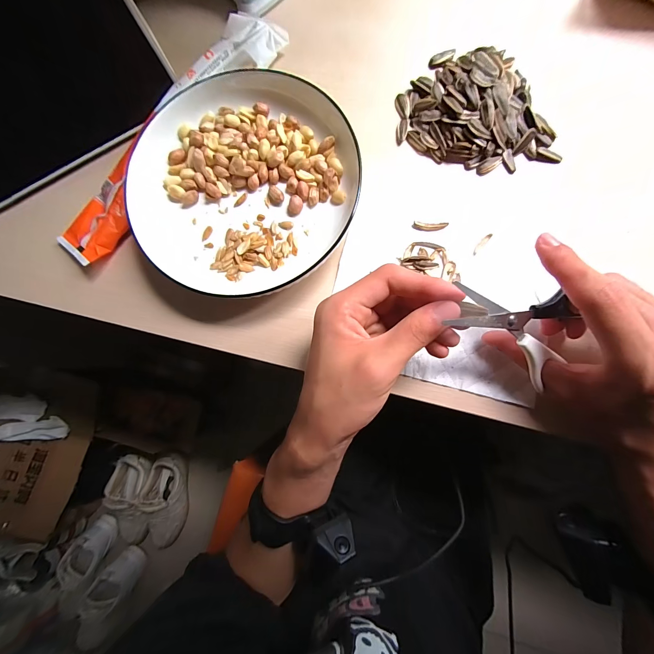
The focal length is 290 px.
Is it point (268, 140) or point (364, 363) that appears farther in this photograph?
point (268, 140)

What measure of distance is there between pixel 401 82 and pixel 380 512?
47.5 cm

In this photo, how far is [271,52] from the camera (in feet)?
0.855

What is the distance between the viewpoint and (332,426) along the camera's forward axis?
0.172 meters

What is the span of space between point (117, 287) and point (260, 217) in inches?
5.71

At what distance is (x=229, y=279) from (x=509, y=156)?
0.250m

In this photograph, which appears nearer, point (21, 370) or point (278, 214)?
point (278, 214)

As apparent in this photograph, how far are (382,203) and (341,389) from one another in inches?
6.56

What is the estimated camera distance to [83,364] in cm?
80.6

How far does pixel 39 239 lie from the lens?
0.877 ft

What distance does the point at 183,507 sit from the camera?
916mm

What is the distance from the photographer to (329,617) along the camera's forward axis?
0.871ft

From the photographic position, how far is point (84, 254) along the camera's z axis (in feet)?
0.816

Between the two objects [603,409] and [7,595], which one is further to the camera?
[7,595]

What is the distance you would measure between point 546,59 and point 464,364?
10.66 inches

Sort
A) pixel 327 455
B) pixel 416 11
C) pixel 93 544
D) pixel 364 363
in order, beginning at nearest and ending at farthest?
pixel 364 363 < pixel 327 455 < pixel 416 11 < pixel 93 544

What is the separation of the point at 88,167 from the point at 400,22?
32.3 centimetres

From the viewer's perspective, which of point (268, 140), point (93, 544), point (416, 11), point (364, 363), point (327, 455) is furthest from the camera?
point (93, 544)

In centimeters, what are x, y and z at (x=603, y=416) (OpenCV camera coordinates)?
(16.6, 5.4, 17.4)

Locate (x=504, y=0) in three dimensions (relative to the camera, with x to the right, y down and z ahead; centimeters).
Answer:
(15.4, -28.4, 25.1)

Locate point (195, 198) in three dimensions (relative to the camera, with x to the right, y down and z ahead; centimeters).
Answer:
(-11.3, -11.0, 24.7)

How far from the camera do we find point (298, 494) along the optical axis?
0.216 m

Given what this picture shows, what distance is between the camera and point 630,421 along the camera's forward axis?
16.6 centimetres
